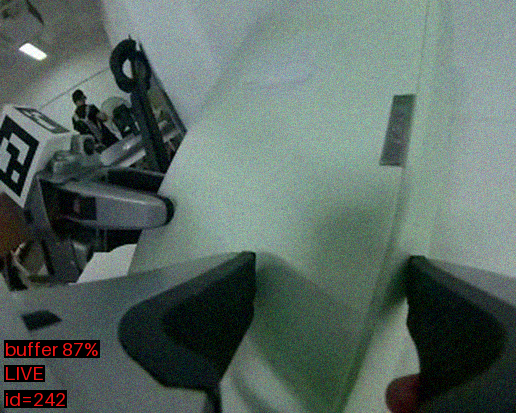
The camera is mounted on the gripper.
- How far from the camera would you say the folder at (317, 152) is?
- About 10.5 centimeters.
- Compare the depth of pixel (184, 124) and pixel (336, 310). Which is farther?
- Pixel (184, 124).
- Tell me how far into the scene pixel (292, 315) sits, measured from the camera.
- About 9.8 centimeters.
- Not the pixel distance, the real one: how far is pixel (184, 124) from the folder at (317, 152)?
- About 89.1 centimeters.
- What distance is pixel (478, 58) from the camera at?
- About 16.6 centimeters.
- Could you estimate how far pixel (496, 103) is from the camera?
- About 18.4 centimeters.
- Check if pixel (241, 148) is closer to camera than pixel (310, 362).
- Nope.
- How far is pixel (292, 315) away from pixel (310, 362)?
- About 1.9 centimeters.
